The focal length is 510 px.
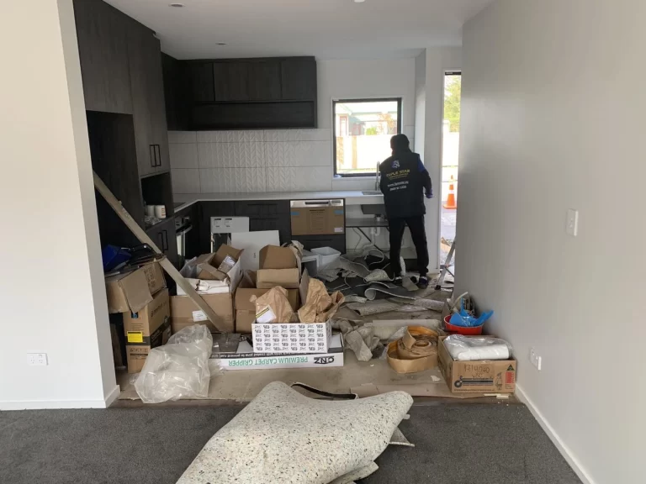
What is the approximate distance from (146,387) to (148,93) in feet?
7.29

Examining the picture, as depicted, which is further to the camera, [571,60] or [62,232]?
[62,232]

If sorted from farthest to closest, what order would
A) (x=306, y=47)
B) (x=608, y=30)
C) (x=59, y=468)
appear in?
(x=306, y=47)
(x=59, y=468)
(x=608, y=30)

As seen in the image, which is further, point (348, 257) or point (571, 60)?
point (348, 257)

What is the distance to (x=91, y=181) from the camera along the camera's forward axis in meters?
2.86

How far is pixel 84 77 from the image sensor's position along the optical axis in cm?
293

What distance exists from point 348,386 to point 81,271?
5.56ft

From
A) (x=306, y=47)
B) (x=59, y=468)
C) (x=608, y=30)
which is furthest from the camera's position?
(x=306, y=47)

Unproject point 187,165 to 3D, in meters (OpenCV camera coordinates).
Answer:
(-1.65, -0.94, 6.26)

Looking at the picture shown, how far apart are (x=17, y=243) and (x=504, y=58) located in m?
3.01

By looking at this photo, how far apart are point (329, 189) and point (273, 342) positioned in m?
3.21

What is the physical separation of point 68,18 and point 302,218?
3.44 m

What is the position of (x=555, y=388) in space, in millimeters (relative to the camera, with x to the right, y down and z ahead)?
(1134, 716, 2510)

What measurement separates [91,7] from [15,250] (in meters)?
1.48

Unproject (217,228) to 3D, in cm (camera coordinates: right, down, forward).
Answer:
(-119, -16, 581)

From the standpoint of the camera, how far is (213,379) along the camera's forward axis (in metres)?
3.31

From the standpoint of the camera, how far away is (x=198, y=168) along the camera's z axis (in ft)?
20.5

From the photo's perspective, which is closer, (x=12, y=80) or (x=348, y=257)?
(x=12, y=80)

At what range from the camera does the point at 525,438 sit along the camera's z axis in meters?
2.59

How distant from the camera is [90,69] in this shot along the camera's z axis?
299 cm

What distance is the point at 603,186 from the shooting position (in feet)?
6.70

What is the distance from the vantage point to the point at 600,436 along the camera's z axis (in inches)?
83.1

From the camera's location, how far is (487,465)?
7.83ft
